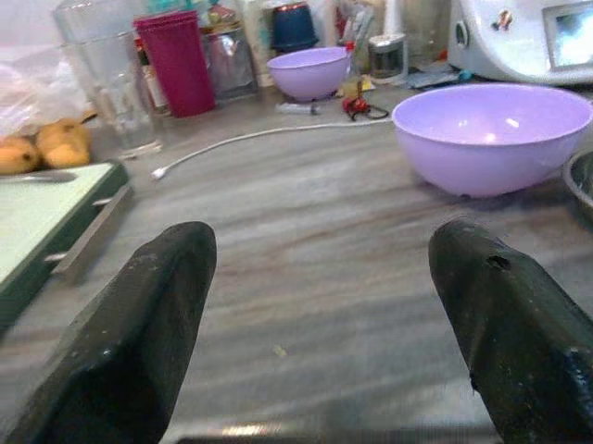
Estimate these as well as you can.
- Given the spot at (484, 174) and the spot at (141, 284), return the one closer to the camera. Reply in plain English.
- The spot at (141, 284) is closest.
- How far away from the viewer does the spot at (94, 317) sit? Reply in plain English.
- Estimated at 6.0 centimeters.
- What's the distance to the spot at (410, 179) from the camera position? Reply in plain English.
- Close to 33.1 centimeters.
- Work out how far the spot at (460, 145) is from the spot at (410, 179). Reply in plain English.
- Around 8.9 centimeters, point to point.
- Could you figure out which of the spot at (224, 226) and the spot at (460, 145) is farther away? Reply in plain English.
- The spot at (224, 226) sits farther back.
